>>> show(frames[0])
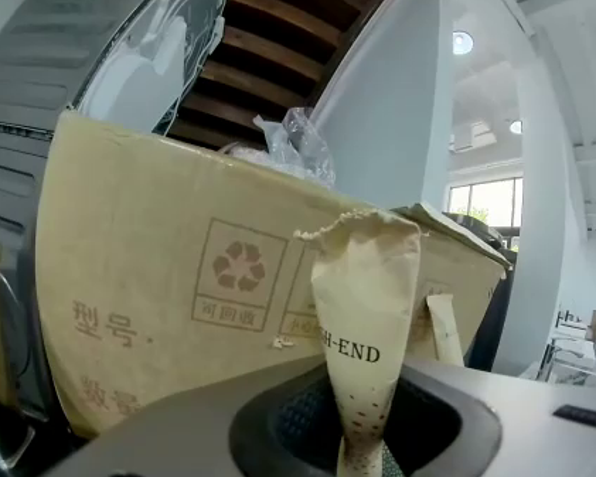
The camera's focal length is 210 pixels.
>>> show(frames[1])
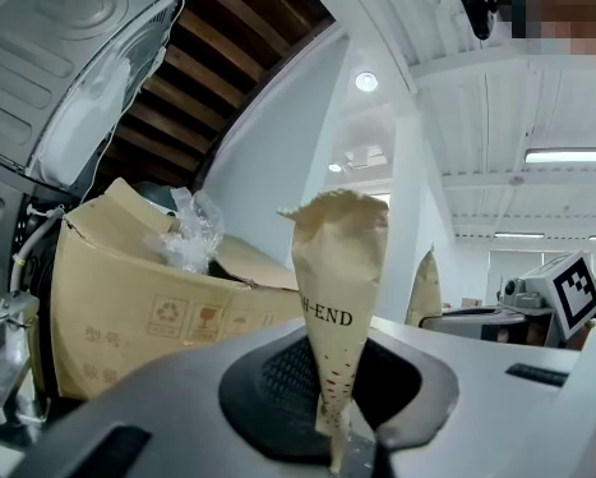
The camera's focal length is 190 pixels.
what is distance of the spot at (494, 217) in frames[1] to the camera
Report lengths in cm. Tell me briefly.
It's 308.0 cm away.
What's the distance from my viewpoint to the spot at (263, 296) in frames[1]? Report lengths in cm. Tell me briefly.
That's 36.0 cm.
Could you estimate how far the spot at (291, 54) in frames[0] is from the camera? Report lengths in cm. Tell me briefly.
Estimated at 125.9 cm.
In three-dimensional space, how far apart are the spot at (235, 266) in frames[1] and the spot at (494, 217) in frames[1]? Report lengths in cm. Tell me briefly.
Roughly 535.9 cm.
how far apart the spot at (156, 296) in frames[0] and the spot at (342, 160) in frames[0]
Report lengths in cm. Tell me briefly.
I get 103.9 cm.
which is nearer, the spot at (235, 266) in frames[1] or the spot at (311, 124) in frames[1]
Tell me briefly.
The spot at (235, 266) in frames[1] is nearer.
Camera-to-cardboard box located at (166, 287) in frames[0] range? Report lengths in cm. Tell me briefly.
It's 13.8 cm away.
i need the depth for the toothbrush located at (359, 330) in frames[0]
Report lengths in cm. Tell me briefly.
6.5 cm, roughly.
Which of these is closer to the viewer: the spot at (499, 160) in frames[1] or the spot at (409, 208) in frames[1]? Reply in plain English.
The spot at (409, 208) in frames[1], by the look of it.
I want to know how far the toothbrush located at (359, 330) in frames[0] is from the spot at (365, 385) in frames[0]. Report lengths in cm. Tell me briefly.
2.5 cm or so.
